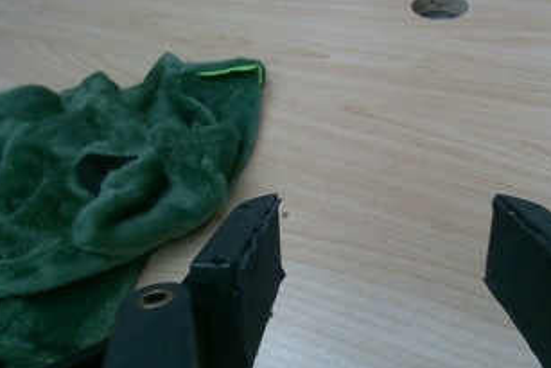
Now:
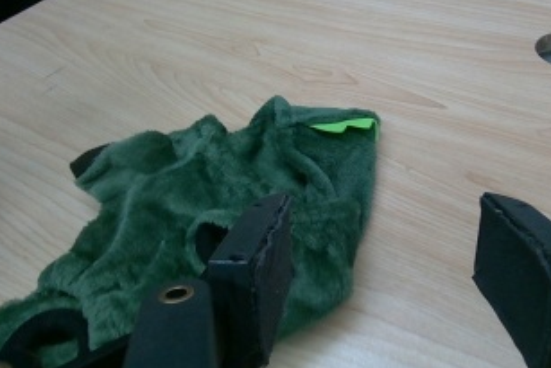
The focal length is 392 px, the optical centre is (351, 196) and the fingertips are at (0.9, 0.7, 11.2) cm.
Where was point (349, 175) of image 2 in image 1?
[231, 110]
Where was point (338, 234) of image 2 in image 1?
[212, 149]
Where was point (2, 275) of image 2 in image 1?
out of view
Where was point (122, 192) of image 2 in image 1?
[4, 141]
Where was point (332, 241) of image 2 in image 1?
[207, 155]
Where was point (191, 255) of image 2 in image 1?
[72, 183]
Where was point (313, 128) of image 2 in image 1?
[199, 75]
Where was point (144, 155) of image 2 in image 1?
[26, 105]
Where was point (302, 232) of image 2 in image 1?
[182, 154]
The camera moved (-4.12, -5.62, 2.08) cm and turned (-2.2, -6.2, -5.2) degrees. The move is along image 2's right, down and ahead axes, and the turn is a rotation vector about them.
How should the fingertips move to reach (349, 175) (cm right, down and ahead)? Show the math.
Same point in image 1: (231, 110)
Lens distortion: small
With the camera's turn undone = (231, 110) rotated by (2.2, 6.2, 5.2) degrees = (284, 88)
Disparity in y = 88 - 175 = -87 px
Pixels from centre = 88 - 196 = -108 px
Depth = (focal length · move down - pixels from centre · move ahead) / disparity = (392 · (-5.62) - (-108) · 2.08) / (-87) = (-2203.04 - (-224.64)) / (-87) = -1978.4 / (-87) = 22.7 cm
Right of the camera = (x - centre x) · depth / focal length = (349 - 351) · 22.7 / 392 = -0.1 cm
Down from the camera = (y - centre y) · depth / focal length = (175 - 196) · 22.7 / 392 = -1.2 cm
From the fingertips = (right, down, depth) - fingertips = (-0.1, -1.2, 22.7) - (0.9, 0.7, 11.2) = (-1.0, -1.9, 11.5) cm
Between the fingers? no
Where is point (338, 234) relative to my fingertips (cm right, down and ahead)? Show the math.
Same point in image 1: (212, 149)
Lens distortion: small
With the camera's turn undone = (212, 149) rotated by (2.2, 6.2, 5.2) degrees = (263, 125)
Disparity in y = 125 - 234 = -109 px
Pixels from centre = 125 - 196 = -71 px
Depth = (focal length · move down - pixels from centre · move ahead) / disparity = (392 · (-5.62) - (-71) · 2.08) / (-109) = (-2203.04 - (-147.68)) / (-109) = -2055.36 / (-109) = 18.9 cm
Right of the camera = (x - centre x) · depth / focal length = (338 - 351) · 18.9 / 392 = -0.6 cm
Down from the camera = (y - centre y) · depth / focal length = (234 - 196) · 18.9 / 392 = 1.8 cm
From the fingertips = (right, down, depth) - fingertips = (-0.6, 1.8, 18.9) - (0.9, 0.7, 11.2) = (-1.5, 1.1, 7.7) cm
Between the fingers? no
